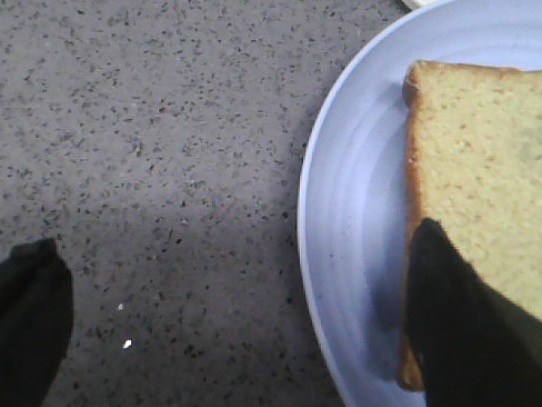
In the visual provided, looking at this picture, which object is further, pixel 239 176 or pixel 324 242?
pixel 239 176

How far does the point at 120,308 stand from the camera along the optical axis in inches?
7.81

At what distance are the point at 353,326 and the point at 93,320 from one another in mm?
92

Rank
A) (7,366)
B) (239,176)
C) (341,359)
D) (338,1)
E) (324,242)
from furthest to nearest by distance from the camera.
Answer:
(338,1) → (239,176) → (324,242) → (341,359) → (7,366)

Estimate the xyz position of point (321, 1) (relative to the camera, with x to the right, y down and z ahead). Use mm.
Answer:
(24, -96, 256)

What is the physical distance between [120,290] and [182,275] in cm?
2.3

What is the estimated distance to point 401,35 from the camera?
8.63 inches

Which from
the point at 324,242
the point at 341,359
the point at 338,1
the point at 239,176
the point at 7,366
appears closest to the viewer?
the point at 7,366

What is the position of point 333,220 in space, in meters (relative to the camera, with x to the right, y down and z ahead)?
(0.024, 0.006, 0.208)

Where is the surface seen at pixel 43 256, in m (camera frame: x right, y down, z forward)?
(-0.038, 0.009, 0.091)

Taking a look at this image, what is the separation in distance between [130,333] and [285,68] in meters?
0.128

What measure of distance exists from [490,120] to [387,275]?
0.228 ft

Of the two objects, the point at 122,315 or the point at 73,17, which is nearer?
the point at 122,315

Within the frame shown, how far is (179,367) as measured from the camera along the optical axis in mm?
195

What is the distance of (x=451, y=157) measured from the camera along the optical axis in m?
0.200

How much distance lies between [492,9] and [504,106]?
0.056m

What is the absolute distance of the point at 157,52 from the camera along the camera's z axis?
23.4cm

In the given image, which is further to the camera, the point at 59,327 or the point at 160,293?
the point at 160,293

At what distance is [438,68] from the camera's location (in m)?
0.206

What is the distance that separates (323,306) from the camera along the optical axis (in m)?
0.186

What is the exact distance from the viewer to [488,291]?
88mm

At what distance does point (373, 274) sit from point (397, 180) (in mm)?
41

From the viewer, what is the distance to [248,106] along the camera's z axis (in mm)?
232
